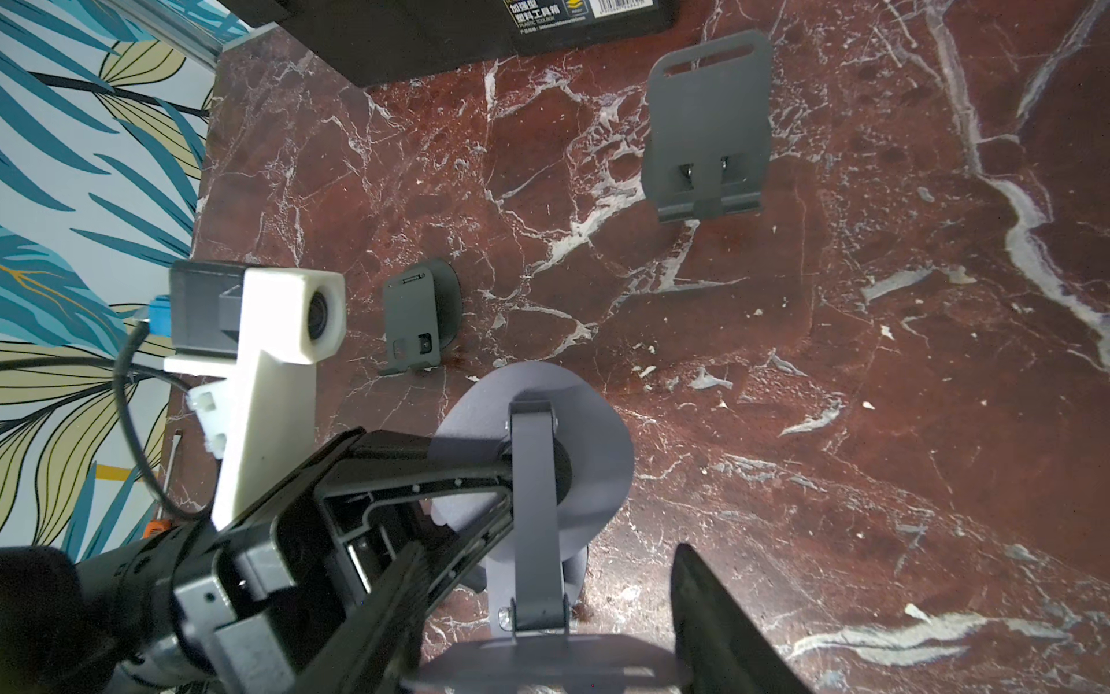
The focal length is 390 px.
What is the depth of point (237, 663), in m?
0.11
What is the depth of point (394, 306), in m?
0.35
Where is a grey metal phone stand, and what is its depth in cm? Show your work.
Pixel: (707, 155)
Edges: (651, 125), (770, 127)
Apparent span = √((770 − 651)² + (127 − 125)²) = 119 px
Real span ≈ 6.2 cm
Distance from the camera = focal length × real span / apparent span = 390 × 6.2 / 119 = 20.3 cm
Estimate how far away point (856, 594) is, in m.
0.22
